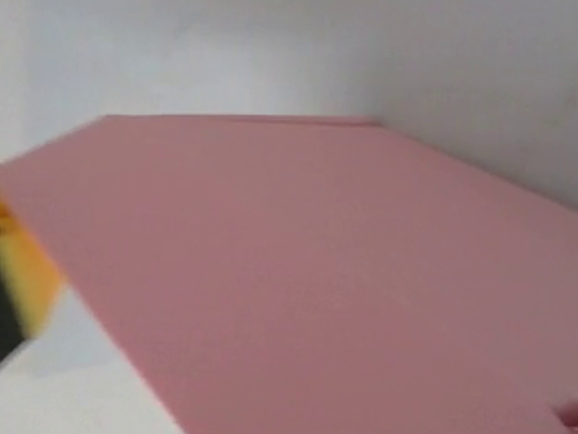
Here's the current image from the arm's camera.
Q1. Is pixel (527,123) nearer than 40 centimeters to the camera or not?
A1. yes

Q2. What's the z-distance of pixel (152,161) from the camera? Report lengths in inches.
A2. 6.8 inches

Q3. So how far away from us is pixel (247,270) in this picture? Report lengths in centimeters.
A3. 13.1 centimeters

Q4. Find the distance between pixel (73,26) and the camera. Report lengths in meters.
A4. 0.403 meters

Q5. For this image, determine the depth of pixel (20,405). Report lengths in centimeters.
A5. 48.9 centimeters

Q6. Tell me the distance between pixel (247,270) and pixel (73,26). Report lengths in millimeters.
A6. 318 millimeters

